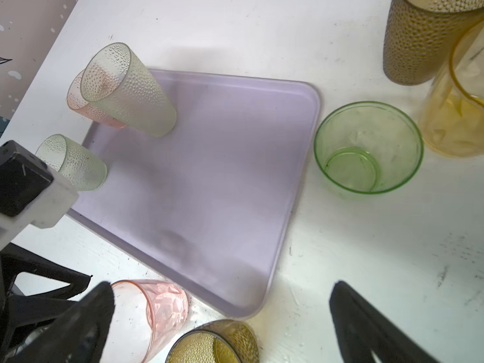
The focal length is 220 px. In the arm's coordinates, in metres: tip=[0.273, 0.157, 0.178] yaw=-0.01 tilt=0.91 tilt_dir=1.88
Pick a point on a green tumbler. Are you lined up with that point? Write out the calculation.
Green tumbler: at (367, 147)
Going straight down, the gripper lands at: (278, 272)
Offset right in the picture ≈ 0.105 m
Offset up in the picture ≈ 0.114 m
Picture right, in the arm's axes = (cos(yaw), sin(yaw)) = (cos(-0.01), sin(-0.01)) = (1.000, -0.010)
Picture up, in the arm's axes = (-sin(yaw), cos(yaw)) = (0.010, 1.000)
Move = offset right × picture right + offset up × picture up = 0.105 × (1.000, -0.010) + 0.114 × (0.010, 1.000) = (0.106, 0.113) m
Target = tip + move = (0.273, 0.157) + (0.106, 0.113) = (0.379, 0.270) m
Length of the move = √(0.106² + 0.113²) = 0.155 m
Lined up (within 0.02 m)? 0.155 ≥ 0.02, so no
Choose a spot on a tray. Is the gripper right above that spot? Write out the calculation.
Tray: at (215, 177)
Going straight down, the gripper lands at: (278, 272)
Offset right in the picture ≈ -0.072 m
Offset up in the picture ≈ 0.108 m
Picture right, in the arm's axes = (cos(yaw), sin(yaw)) = (cos(-0.01), sin(-0.01)) = (1.000, -0.010)
Picture up, in the arm's axes = (-sin(yaw), cos(yaw)) = (0.010, 1.000)
Move = offset right × picture right + offset up × picture up = -0.072 × (1.000, -0.010) + 0.108 × (0.010, 1.000) = (-0.071, 0.109) m
Target = tip + move = (0.273, 0.157) + (-0.071, 0.109) = (0.202, 0.266) m
Length of the move = √((-0.071)² + 0.109²) = 0.130 m
Lined up (within 0.02 m)? 0.130 ≥ 0.02, so no
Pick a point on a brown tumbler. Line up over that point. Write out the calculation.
Brown tumbler: at (432, 32)
Going straight down, the gripper lands at: (278, 272)
Offset right in the picture ≈ 0.149 m
Offset up in the picture ≈ 0.169 m
Picture right, in the arm's axes = (cos(yaw), sin(yaw)) = (cos(-0.01), sin(-0.01)) = (1.000, -0.010)
Picture up, in the arm's axes = (-sin(yaw), cos(yaw)) = (0.010, 1.000)
Move = offset right × picture right + offset up × picture up = 0.149 × (1.000, -0.010) + 0.169 × (0.010, 1.000) = (0.151, 0.168) m
Target = tip + move = (0.273, 0.157) + (0.151, 0.168) = (0.424, 0.325) m
Length of the move = √(0.151² + 0.168²) = 0.226 m
Lined up before moving (within 0.02 m)? 0.226 ≥ 0.02, so no
